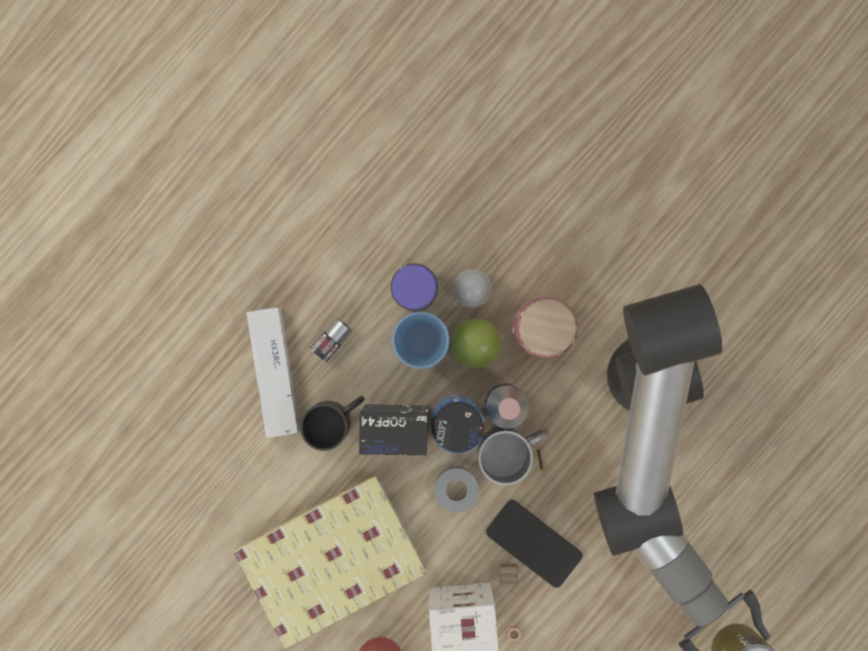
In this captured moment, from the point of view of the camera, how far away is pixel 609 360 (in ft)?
6.905

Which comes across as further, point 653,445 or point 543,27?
point 543,27

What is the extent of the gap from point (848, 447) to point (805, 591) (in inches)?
8.92

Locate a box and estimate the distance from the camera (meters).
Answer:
[273,372], 2.074 meters

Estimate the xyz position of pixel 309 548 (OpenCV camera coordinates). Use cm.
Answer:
(-18.5, 33.3, 208.0)

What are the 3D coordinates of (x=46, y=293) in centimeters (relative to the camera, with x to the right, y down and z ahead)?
(-58.7, -4.8, 211.3)

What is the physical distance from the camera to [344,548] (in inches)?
81.88

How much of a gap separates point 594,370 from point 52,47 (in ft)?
3.129

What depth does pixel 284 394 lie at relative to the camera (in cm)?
207.4

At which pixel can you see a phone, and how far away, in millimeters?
(534, 543), 2105 millimeters

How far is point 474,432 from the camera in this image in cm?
196.4

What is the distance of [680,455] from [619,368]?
20.6 cm

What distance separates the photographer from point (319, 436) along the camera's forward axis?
2109 millimetres

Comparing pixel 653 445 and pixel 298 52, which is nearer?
pixel 653 445

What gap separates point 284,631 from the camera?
6.824 feet

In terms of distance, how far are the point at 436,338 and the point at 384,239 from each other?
0.170 m

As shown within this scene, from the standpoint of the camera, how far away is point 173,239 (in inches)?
83.17

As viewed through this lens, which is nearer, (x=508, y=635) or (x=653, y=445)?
(x=653, y=445)

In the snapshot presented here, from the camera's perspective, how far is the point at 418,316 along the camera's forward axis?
2.045 metres
